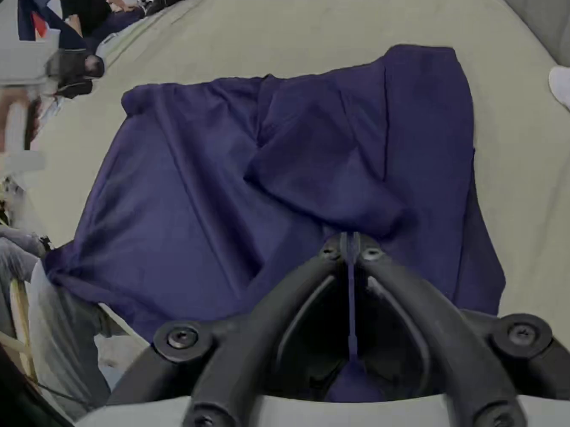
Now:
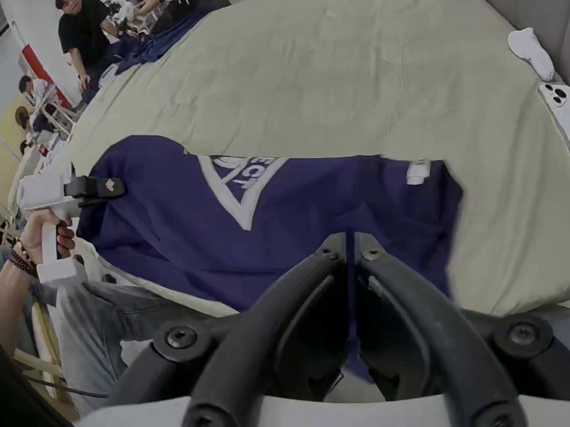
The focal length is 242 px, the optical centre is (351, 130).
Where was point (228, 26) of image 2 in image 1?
[226, 8]
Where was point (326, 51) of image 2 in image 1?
[325, 58]
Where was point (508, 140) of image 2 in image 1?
[536, 223]
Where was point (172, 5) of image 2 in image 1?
out of view
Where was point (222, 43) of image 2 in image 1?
[213, 29]
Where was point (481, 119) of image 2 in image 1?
[508, 188]
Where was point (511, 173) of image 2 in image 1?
[529, 269]
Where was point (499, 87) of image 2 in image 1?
[533, 142]
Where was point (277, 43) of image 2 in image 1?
[271, 37]
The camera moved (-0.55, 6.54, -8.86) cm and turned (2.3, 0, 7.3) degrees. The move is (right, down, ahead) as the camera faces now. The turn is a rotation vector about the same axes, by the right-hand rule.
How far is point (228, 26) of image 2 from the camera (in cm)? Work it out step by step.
Same point in image 1: (226, 8)
Lens distortion: too large to triangulate
Estimated depth ≈ 76.6 cm
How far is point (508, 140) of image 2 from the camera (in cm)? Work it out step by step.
Same point in image 1: (536, 223)
Lens distortion: too large to triangulate
Estimated depth ≈ 27.5 cm
